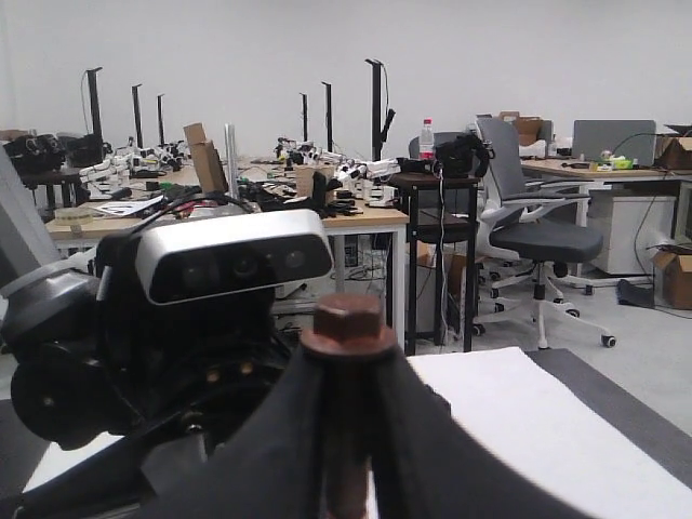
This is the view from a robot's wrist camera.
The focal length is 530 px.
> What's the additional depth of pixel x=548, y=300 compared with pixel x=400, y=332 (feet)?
3.1 feet
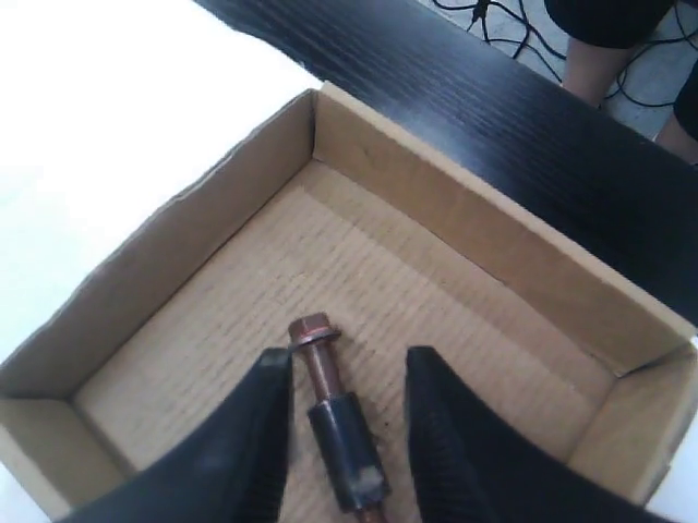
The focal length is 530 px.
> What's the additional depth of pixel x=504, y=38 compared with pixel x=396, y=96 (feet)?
3.3 feet
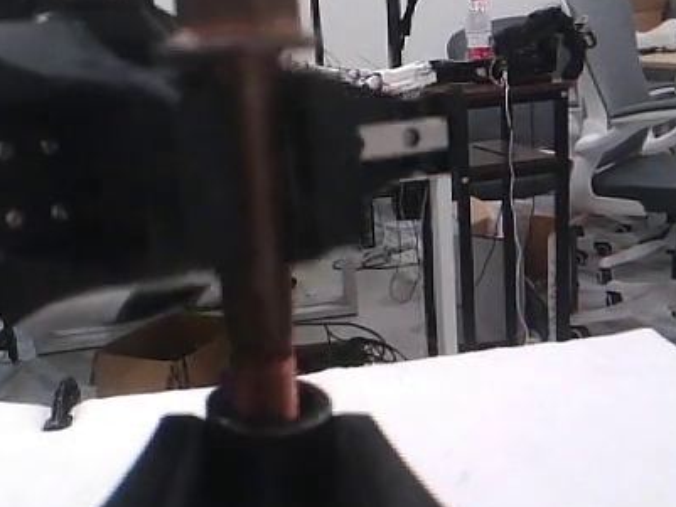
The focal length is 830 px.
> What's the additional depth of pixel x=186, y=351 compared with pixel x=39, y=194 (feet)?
6.8 feet
